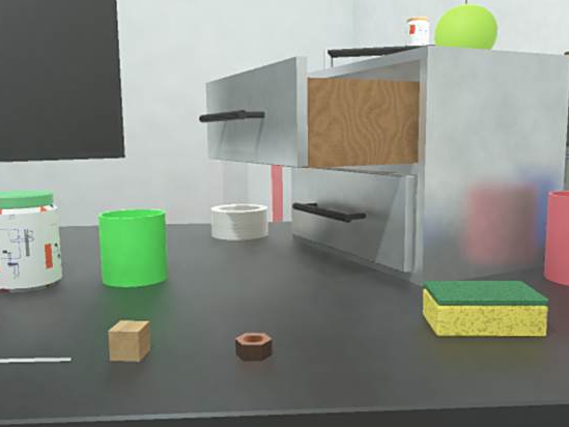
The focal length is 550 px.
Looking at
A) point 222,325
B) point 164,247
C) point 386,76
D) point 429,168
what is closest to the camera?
point 222,325

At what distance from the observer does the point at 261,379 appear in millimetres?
398

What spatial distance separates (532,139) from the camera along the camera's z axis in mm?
687

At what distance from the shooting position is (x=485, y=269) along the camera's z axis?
0.679 metres

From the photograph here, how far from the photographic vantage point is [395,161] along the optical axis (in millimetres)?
624

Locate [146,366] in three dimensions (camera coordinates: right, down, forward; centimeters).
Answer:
(-10.6, 11.8, 42.3)

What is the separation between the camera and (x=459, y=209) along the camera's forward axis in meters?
0.648

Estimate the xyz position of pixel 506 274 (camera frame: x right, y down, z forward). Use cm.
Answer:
(27.6, 7.5, 68.8)

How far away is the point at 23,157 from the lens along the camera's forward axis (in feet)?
2.944

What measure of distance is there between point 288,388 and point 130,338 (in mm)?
135

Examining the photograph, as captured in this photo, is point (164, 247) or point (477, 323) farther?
point (164, 247)

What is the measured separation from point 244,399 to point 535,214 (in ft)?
1.637

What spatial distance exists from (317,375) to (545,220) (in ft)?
1.492

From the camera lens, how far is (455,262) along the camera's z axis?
0.655 meters

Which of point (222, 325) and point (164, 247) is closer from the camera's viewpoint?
point (222, 325)

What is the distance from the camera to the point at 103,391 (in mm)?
382

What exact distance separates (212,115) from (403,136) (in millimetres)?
236
